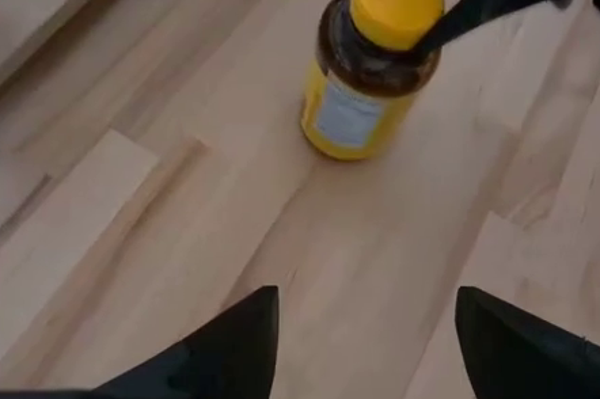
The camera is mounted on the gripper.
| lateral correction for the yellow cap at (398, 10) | 2 centimetres right |
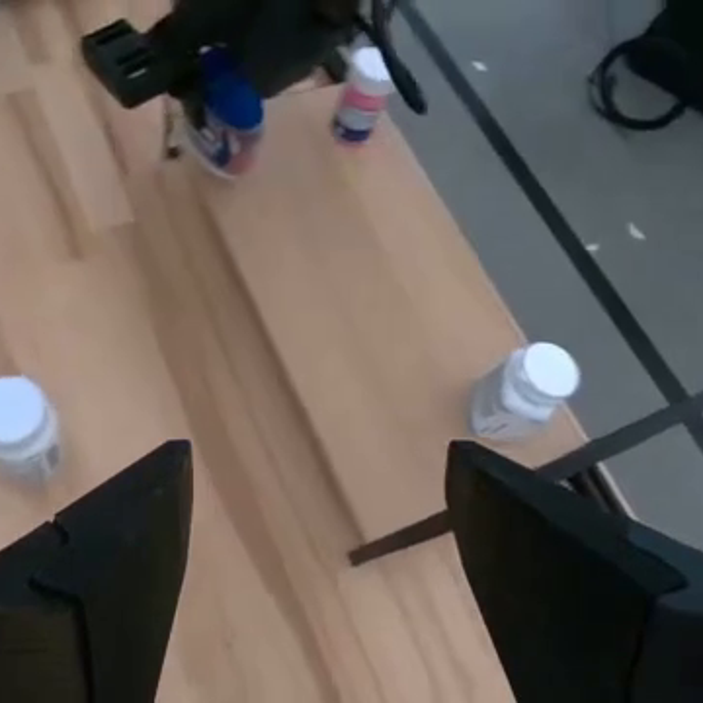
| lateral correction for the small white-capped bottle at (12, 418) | 16 centimetres left |
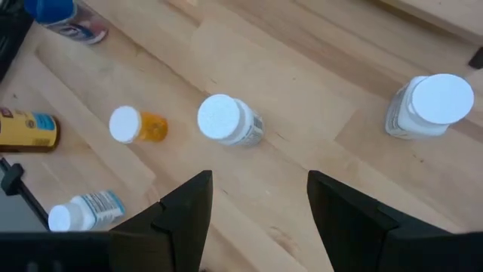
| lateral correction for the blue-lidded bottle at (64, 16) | 26 centimetres left |
